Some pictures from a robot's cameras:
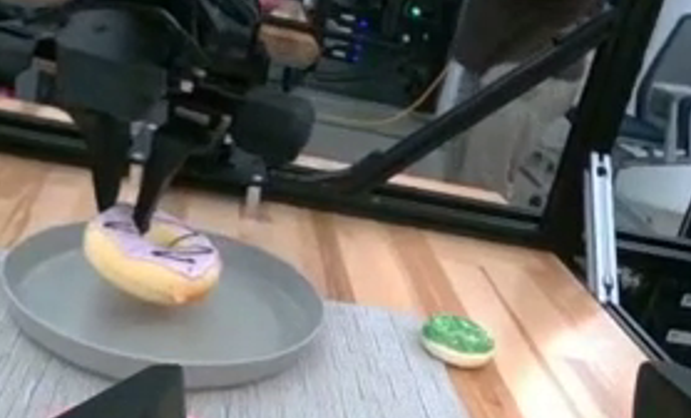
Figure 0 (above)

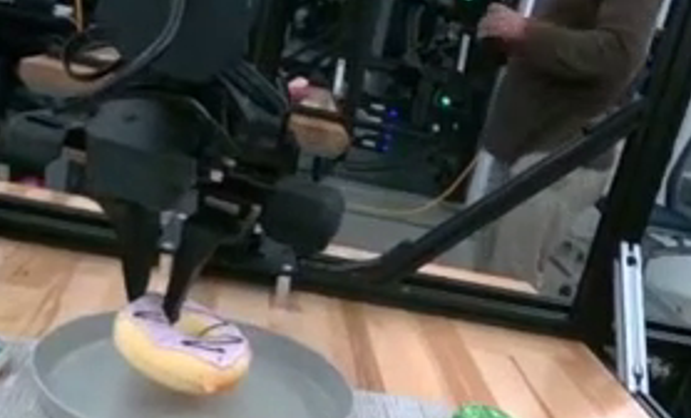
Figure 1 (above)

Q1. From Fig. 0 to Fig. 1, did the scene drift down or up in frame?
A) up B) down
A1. B) down

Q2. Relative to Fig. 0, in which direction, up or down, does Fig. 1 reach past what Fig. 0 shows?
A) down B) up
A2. B) up

